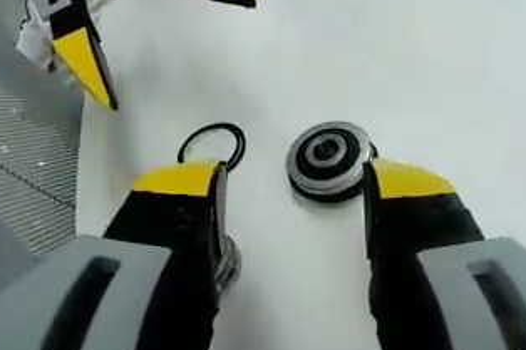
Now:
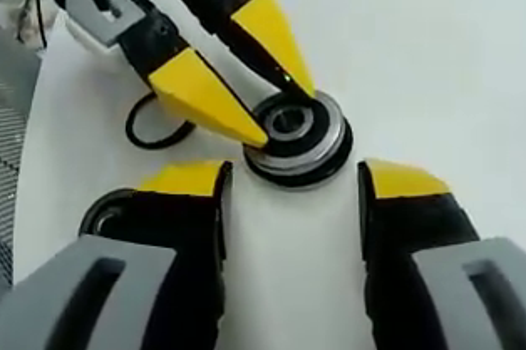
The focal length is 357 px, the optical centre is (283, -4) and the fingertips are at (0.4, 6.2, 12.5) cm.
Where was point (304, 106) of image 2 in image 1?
[338, 136]
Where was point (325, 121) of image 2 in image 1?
[356, 148]
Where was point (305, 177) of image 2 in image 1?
[337, 196]
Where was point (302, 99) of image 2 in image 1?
[337, 130]
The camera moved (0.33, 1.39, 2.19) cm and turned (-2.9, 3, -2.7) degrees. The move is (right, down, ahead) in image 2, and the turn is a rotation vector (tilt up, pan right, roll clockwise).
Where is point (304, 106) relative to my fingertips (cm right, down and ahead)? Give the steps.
In image 1: (338, 136)
Lens distortion: too large to triangulate
Depth by eye ≈ 13.8 cm
Right of the camera = (x - centre x) · depth / focal length = (304 - 283) · 13.8 / 357 = 0.8 cm
Down from the camera = (y - centre y) · depth / focal length = (106 - (-4)) · 13.8 / 357 = 4.3 cm
From the fingertips = (right, down, depth) - fingertips = (0.8, 4.3, 13.8) - (0.4, 6.2, 12.5) = (0.4, -1.9, 1.3) cm
Would closing now pinch that exact spot? maybe
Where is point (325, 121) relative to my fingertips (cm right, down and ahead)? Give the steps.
In image 1: (356, 148)
Lens distortion: too large to triangulate
Depth by eye ≈ 13.0 cm
Right of the camera ≈ 1.6 cm
Down from the camera ≈ 4.8 cm
From the fingertips = (right, down, depth) - fingertips = (1.6, 4.8, 13.0) - (0.4, 6.2, 12.5) = (1.2, -1.4, 0.5) cm
Would closing now pinch that exact spot? maybe
